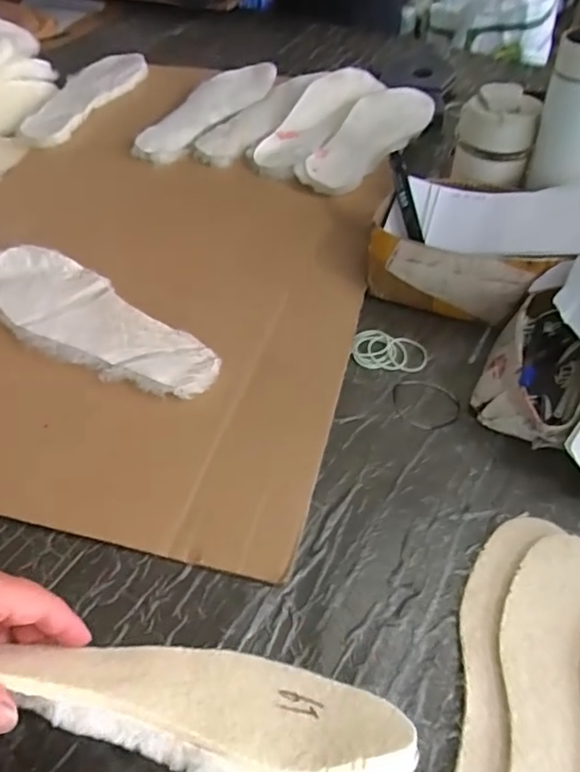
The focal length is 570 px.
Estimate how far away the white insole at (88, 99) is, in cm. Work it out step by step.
Edges: (28, 142), (140, 54)
Physical span ≈ 21.9 cm
Apparent span = √((140 - 28)² + (142 - 54)²) = 142 px
Distance from the camera = focal length · physical span / apparent span = 570 · 21.9 / 142 = 87.9 cm
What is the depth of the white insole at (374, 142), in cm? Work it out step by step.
Edges: (313, 188), (422, 91)
Physical span ≈ 20.1 cm
Apparent span = √((422 - 313)² + (188 - 91)²) = 146 px
Distance from the camera = focal length · physical span / apparent span = 570 · 20.1 / 146 = 78.5 cm
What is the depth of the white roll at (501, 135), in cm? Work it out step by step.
Edges: (507, 82), (482, 187)
Physical span ≈ 11.8 cm
Apparent span = √((507 - 482)² + (187 - 82)²) = 108 px
Distance from the camera = focal length · physical span / apparent span = 570 · 11.8 / 108 = 62.3 cm
